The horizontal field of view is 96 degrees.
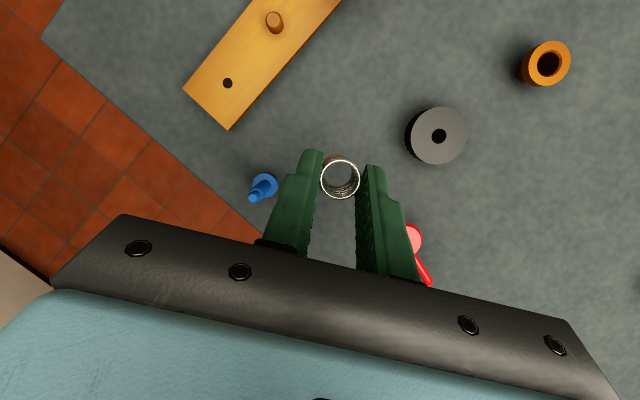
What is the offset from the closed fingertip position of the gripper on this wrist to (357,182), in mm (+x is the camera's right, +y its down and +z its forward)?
(8, 5, -7)

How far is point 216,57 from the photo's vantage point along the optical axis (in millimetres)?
235

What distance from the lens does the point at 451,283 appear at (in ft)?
0.956

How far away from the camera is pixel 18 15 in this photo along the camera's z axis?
100.0cm

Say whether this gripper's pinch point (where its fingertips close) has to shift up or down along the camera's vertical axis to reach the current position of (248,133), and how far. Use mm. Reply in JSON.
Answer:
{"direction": "up", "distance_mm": 46}

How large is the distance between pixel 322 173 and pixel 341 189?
0.026m

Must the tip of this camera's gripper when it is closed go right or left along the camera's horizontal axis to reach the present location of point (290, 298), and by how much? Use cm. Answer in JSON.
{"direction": "left", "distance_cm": 1.6}

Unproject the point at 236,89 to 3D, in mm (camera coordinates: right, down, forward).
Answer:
(-70, -92, 240)

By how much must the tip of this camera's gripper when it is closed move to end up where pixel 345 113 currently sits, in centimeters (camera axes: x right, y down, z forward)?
(1.2, -6.2, 10.1)

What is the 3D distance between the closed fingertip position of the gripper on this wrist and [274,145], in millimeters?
124

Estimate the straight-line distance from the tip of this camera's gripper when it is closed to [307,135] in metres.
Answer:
0.116

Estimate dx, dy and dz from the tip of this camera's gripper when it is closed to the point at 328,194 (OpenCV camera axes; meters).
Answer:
(-0.006, 0.011, -0.006)

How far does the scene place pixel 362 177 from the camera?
0.147 m

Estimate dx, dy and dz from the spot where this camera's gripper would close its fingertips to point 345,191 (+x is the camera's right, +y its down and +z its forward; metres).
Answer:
(0.003, 0.009, 0.004)

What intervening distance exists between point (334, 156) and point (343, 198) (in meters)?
0.027

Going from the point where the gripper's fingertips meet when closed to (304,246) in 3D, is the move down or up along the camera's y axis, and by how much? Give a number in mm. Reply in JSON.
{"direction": "down", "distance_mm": 28}

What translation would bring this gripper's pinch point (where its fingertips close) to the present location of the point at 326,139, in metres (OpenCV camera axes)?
(-0.005, -0.040, 0.106)

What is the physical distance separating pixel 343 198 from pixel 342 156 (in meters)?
0.024

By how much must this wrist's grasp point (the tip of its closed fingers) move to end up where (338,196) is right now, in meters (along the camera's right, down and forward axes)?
(-0.001, 0.012, -0.005)

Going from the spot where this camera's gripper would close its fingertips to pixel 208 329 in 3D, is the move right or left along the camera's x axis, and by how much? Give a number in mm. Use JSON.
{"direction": "left", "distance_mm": 29}
